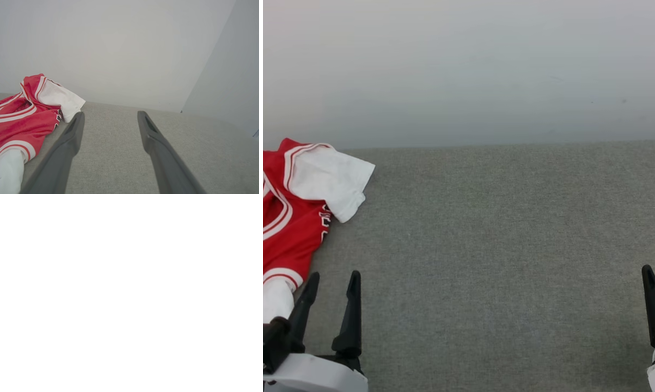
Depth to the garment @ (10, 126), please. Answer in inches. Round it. About 8 inches
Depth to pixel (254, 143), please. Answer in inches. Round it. About 19 inches
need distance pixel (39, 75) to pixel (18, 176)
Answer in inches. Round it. About 9 inches
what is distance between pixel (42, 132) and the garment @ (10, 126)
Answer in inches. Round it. About 2 inches
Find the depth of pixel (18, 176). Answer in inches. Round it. About 6 inches
